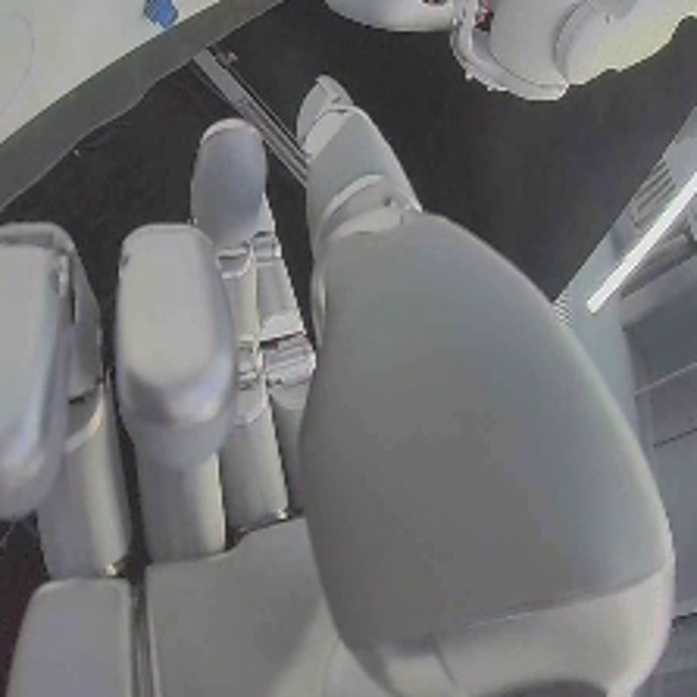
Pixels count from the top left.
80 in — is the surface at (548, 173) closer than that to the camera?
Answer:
yes
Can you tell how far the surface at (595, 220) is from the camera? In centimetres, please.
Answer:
130.7 cm
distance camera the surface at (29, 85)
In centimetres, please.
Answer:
19.7 cm
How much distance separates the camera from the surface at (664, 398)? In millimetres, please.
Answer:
2918 mm
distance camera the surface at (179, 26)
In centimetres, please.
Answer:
34.0 cm
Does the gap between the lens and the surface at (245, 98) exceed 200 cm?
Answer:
no
